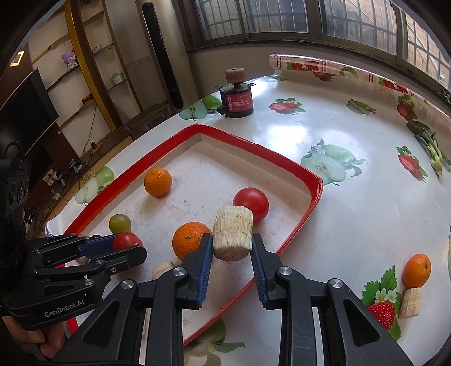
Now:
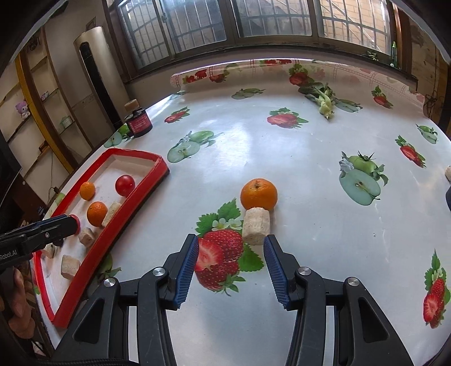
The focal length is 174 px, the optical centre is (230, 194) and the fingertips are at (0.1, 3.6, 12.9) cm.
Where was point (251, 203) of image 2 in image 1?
[417, 282]
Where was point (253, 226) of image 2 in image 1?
[417, 307]
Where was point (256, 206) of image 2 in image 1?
[420, 286]
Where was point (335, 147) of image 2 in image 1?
[445, 219]
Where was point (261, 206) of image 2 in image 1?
[420, 285]
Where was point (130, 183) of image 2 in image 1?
[264, 207]
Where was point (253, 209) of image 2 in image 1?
[418, 289]
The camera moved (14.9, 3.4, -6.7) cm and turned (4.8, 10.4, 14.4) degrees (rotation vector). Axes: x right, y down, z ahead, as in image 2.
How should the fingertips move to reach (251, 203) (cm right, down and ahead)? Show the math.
In image 1: (417, 282)
Lens distortion: too large to triangulate
Estimated depth ≈ 15.8 cm
Right of the camera = (x - centre x) × depth / focal length = (251 - 230) × 15.8 / 174 = 1.9 cm
Down from the camera = (y - centre y) × depth / focal length = (203 - 194) × 15.8 / 174 = 0.8 cm
From the fingertips = (right, down, depth) - fingertips = (1.9, 0.8, 15.8) - (0.1, 3.6, 12.9) = (1.8, -2.8, 2.9) cm
Would the fingertips close on that exact spot? no
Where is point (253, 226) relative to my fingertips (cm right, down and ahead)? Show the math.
In image 1: (417, 307)
Lens distortion: too large to triangulate
Estimated depth ≈ 14.0 cm
Right of the camera = (x - centre x) × depth / focal length = (253 - 230) × 14.0 / 174 = 1.9 cm
Down from the camera = (y - centre y) × depth / focal length = (226 - 194) × 14.0 / 174 = 2.6 cm
From the fingertips = (right, down, depth) - fingertips = (1.9, 2.6, 14.0) - (0.1, 3.6, 12.9) = (1.8, -1.0, 1.1) cm
Would the fingertips close on that exact spot? maybe
